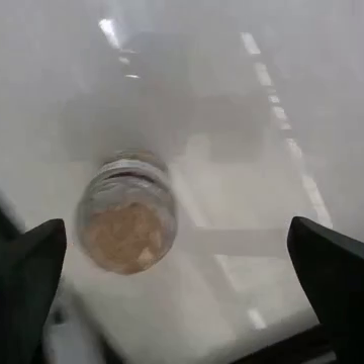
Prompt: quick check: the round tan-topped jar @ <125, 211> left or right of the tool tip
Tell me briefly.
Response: From what I can see, left.

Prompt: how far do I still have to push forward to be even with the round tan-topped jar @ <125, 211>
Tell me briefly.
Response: 1.2 cm along the approach axis.

